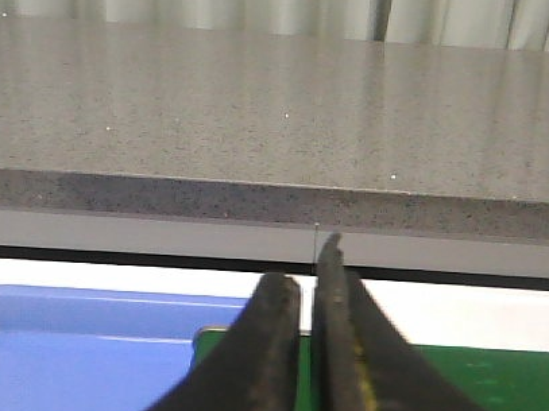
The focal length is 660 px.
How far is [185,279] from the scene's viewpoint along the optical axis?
0.62 metres

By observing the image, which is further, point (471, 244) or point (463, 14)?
point (463, 14)

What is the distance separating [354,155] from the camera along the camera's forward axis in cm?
67.0

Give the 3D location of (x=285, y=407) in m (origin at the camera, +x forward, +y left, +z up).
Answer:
(0.084, -0.001, -0.025)

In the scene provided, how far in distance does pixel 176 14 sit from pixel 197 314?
77.3cm

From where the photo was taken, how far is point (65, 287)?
55.3 centimetres

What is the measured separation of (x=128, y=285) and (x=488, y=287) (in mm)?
338

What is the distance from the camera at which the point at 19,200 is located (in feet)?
2.04

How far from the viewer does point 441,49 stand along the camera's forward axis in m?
1.12

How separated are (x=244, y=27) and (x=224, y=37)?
0.07 metres

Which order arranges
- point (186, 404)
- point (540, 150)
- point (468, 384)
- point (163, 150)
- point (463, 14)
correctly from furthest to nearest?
point (463, 14) → point (540, 150) → point (163, 150) → point (468, 384) → point (186, 404)

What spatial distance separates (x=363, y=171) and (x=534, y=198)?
0.525 feet

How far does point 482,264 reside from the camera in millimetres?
623

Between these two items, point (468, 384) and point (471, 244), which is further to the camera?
point (471, 244)

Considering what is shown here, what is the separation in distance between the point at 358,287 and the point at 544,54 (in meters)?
1.15

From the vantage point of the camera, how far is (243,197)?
608 mm

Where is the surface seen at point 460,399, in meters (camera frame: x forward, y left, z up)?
(0.078, -0.022, -0.022)

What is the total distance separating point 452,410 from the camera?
75 millimetres

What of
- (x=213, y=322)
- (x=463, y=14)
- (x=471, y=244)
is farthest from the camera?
(x=463, y=14)

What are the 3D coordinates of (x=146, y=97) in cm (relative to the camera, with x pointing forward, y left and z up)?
(80.8, 15.5, 13.1)

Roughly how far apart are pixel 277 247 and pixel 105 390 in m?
0.21

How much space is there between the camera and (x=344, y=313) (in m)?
0.10
